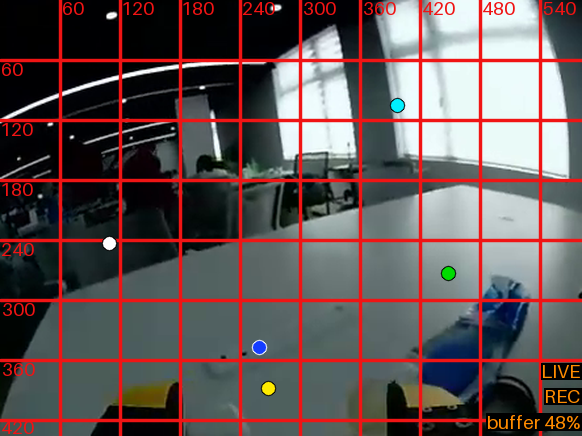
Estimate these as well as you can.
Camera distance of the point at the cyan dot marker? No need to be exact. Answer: 2.82 m
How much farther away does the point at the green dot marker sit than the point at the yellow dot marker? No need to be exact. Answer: 0.20 m
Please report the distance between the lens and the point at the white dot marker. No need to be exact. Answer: 1.03 m
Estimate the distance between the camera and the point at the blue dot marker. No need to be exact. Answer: 0.42 m
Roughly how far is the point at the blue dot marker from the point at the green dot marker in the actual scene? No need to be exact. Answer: 0.42 m
